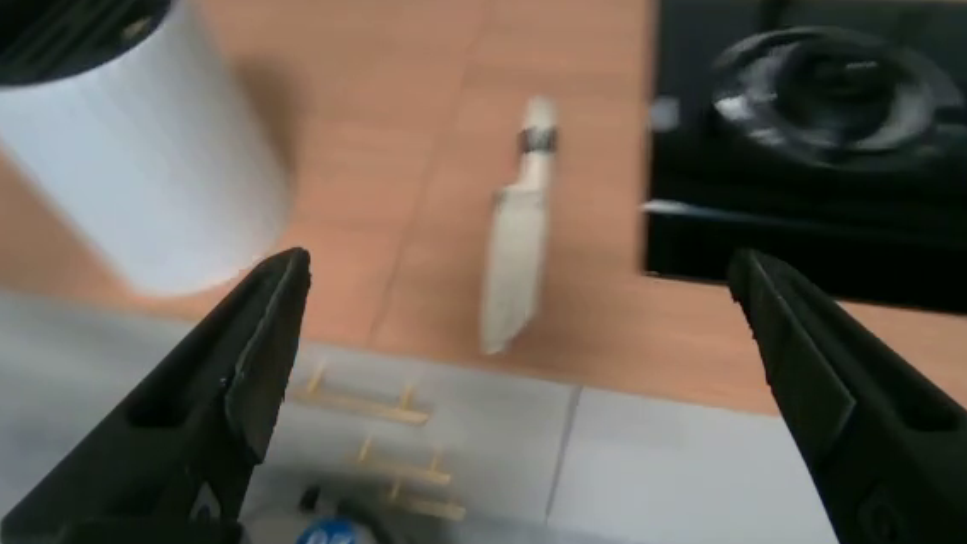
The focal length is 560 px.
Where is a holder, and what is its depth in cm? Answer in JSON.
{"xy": [118, 130], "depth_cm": 33.5}
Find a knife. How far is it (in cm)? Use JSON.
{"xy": [515, 232], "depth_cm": 45.2}
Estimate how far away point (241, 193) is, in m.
0.432
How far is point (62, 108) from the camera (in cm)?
31.0
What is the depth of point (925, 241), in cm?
44.9
